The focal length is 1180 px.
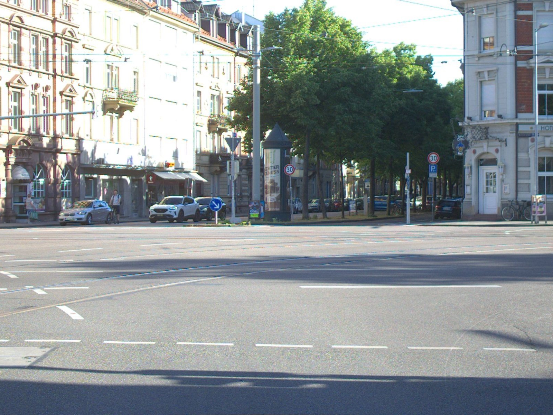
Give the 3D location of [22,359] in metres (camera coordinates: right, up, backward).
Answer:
(-2.10, -1.25, -9.76)

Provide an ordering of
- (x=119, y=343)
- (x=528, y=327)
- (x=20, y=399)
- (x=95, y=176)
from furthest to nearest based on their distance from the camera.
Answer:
(x=95, y=176), (x=528, y=327), (x=119, y=343), (x=20, y=399)

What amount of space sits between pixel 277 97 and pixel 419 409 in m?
61.1

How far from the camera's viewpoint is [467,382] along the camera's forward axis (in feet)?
30.1

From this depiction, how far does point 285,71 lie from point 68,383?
60.7 meters

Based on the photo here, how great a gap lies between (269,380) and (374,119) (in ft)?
199

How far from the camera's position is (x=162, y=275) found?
18.8 metres

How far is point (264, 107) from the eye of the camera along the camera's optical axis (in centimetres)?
6161

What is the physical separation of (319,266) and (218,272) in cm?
227

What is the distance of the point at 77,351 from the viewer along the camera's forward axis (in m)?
10.2

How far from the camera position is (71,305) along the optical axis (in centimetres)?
1418

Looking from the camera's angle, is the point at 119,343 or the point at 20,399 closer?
the point at 20,399

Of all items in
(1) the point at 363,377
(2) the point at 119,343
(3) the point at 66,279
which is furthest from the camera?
(3) the point at 66,279

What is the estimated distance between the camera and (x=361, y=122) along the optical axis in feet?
227

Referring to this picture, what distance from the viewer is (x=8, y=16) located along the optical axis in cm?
6619

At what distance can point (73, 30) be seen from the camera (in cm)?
7387

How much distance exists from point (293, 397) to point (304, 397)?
0.44ft

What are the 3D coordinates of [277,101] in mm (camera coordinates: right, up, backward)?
(77, 6299, -70774)

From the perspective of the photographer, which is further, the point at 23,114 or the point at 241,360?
the point at 23,114

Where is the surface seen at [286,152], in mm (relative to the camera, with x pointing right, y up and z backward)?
(525, 2984, -65063)

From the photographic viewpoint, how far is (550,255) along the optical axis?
79.3 feet

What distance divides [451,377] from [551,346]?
90.4 inches
